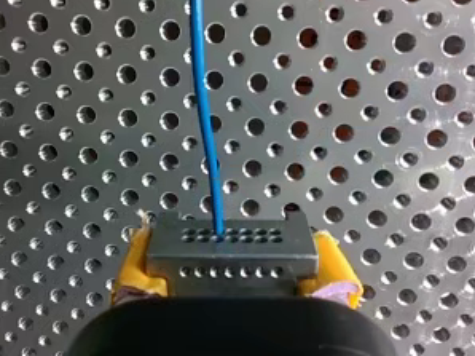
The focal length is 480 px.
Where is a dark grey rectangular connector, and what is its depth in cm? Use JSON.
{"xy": [254, 261], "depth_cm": 11.6}
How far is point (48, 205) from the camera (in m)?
0.245
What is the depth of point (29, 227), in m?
0.250
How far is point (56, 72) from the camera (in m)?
0.222
